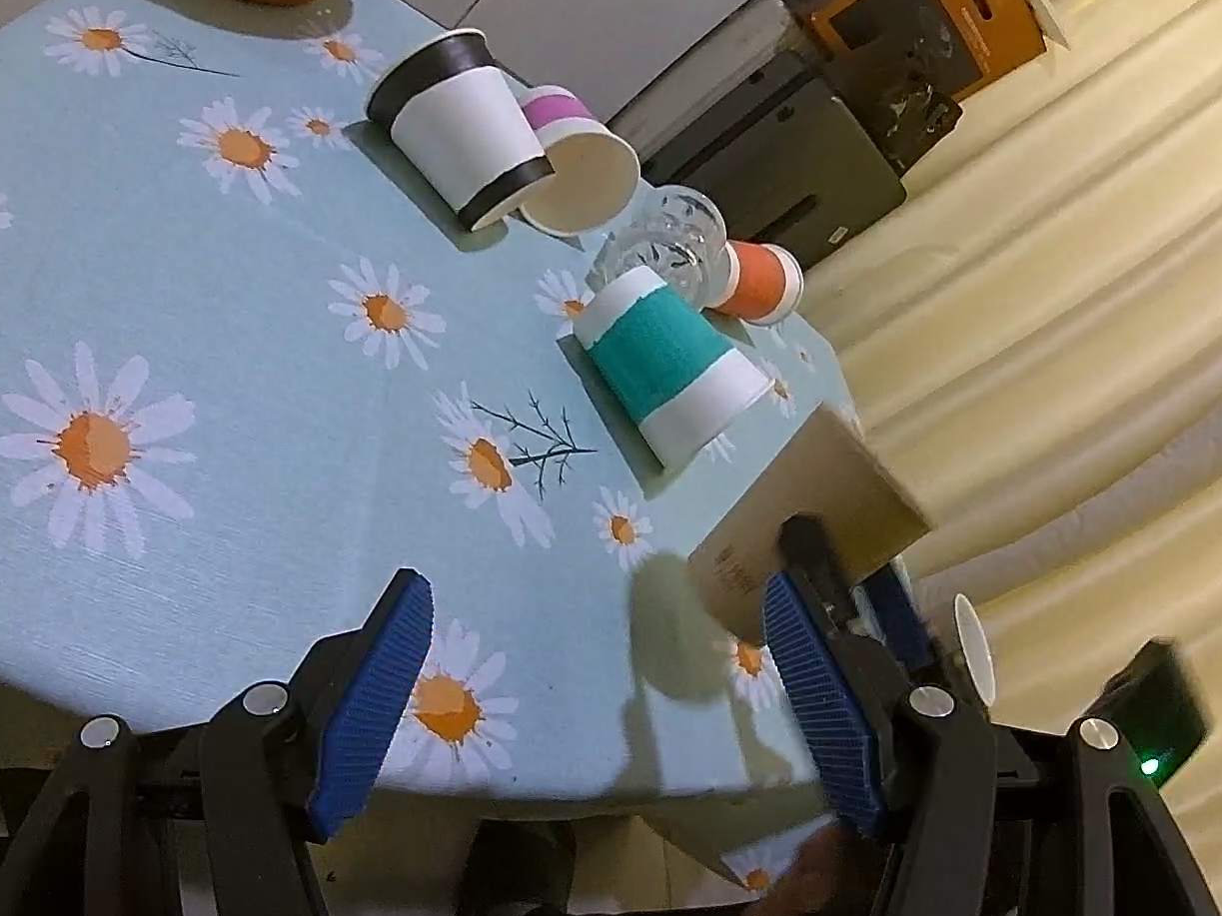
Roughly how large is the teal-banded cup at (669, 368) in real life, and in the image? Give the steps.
Physical size ≈ 9.2 cm
Edge pixels: (601, 290), (723, 430)
Size in pixels = √((723 - 601)² + (430 - 290)²) = 186 px
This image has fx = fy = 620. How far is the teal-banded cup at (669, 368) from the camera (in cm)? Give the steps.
Distance = focal length × physical size / size in pixels = 620 × 9.2 / 186 = 30.7 cm
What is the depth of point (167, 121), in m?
0.192
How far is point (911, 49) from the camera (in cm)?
103.2
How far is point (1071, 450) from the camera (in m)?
0.832
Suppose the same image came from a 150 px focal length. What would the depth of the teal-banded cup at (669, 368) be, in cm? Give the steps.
Distance = focal length × physical size / size in pixels = 150 × 9.2 / 186 = 7.4 cm
